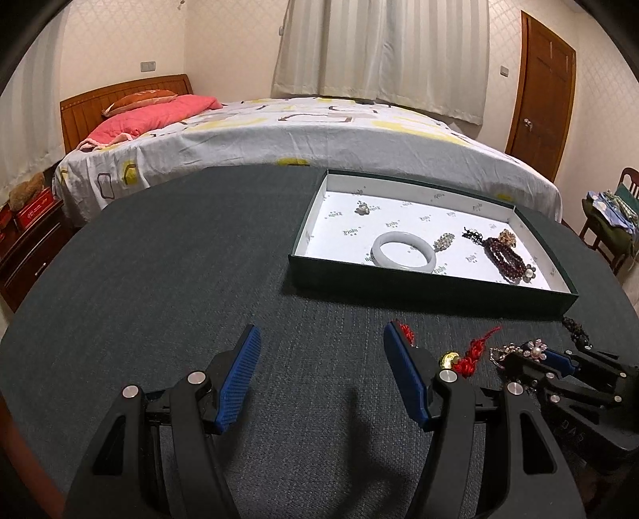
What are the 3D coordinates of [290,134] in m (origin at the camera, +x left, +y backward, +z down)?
(0.076, -0.516, -0.312)

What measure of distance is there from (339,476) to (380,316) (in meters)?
0.12

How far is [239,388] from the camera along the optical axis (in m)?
0.08

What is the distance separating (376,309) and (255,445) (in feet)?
0.45

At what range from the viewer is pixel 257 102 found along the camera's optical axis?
140.2cm

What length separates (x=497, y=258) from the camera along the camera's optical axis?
243mm

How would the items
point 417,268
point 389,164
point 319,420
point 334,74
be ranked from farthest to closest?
point 334,74
point 389,164
point 417,268
point 319,420

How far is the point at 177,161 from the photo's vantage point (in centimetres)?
54.7

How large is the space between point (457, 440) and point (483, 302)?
0.18m

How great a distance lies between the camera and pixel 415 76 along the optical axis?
4.239ft

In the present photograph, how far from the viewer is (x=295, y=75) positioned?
1409mm

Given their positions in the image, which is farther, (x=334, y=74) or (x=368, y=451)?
(x=334, y=74)

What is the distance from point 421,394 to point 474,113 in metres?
2.18

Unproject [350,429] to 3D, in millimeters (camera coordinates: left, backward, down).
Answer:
(-17, -123, 98)

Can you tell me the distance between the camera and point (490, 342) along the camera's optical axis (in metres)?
0.17

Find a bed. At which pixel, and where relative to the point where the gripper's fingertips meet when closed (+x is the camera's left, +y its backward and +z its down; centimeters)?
(319, 132), offset (0.6, -37.7, -34.7)

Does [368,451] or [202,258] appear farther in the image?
[202,258]

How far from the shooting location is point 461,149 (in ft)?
1.55
